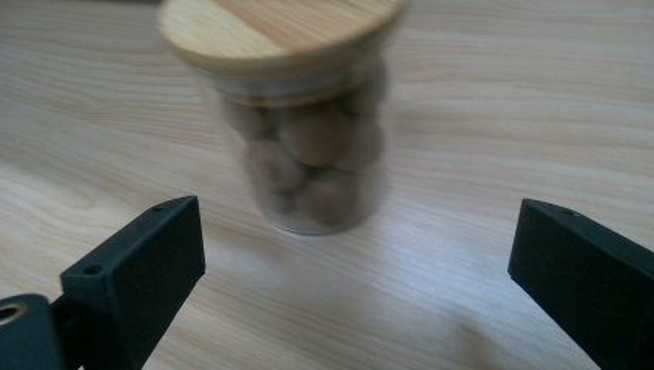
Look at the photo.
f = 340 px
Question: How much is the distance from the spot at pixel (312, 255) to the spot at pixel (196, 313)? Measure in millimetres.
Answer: Approx. 53 mm.

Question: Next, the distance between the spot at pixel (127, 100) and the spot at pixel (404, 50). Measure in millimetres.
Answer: Approx. 196 mm.

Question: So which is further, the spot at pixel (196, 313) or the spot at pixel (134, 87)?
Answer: The spot at pixel (134, 87).

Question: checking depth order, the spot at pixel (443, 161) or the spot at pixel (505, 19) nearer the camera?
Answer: The spot at pixel (443, 161).

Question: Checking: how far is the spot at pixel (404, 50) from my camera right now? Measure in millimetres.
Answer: Approx. 237 mm.

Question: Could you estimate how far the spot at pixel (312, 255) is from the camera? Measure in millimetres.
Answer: Approx. 147 mm.

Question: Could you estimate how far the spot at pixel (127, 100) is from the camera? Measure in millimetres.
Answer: Approx. 229 mm.

